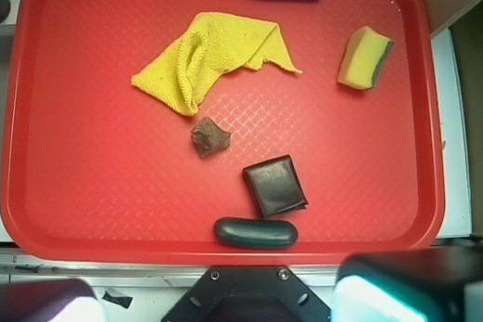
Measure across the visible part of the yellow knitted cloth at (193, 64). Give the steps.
True size ≈ 15.3 cm
Edge pixels: (137, 88), (280, 30)
Size in pixels = √((280 − 137)² + (88 − 30)²) = 154 px
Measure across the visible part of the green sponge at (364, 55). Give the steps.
True size ≈ 5.7 cm
Edge pixels: (351, 87), (375, 32)
Size in pixels = √((375 − 351)² + (87 − 32)²) = 60 px
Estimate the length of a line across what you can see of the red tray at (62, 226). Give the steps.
True size ≈ 41.7 cm
Edge pixels: (6, 108), (437, 108)
Size in pixels = 437 − 6 = 431 px
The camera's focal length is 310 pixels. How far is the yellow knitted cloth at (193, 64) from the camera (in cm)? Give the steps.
Distance from the camera = focal length × true size / size in pixels = 310 × 15.3 / 154 = 30.8 cm
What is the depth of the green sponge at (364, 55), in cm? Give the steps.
Distance from the camera = focal length × true size / size in pixels = 310 × 5.7 / 60 = 29.4 cm
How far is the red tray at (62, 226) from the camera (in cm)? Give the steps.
Distance from the camera = focal length × true size / size in pixels = 310 × 41.7 / 431 = 30.0 cm
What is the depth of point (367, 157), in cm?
29.9
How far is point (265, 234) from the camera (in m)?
0.267
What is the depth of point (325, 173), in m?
0.296
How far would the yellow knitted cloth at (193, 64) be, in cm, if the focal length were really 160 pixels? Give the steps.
Distance from the camera = focal length × true size / size in pixels = 160 × 15.3 / 154 = 15.9 cm
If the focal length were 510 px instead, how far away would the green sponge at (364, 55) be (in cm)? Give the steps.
Distance from the camera = focal length × true size / size in pixels = 510 × 5.7 / 60 = 48.5 cm
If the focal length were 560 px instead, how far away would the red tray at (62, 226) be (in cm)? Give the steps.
Distance from the camera = focal length × true size / size in pixels = 560 × 41.7 / 431 = 54.2 cm
